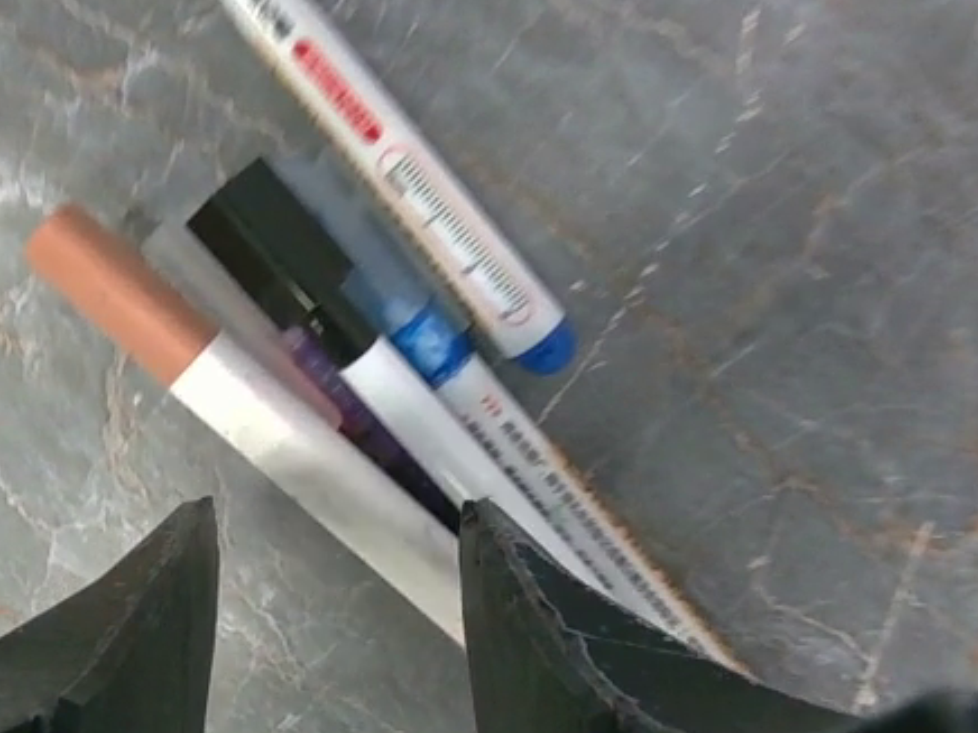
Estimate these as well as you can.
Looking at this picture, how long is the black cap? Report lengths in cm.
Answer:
3.3 cm
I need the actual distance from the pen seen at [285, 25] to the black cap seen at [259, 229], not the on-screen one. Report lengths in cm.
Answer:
3.2 cm
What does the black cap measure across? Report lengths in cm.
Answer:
1.5 cm
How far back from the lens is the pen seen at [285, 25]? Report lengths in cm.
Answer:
14.8 cm
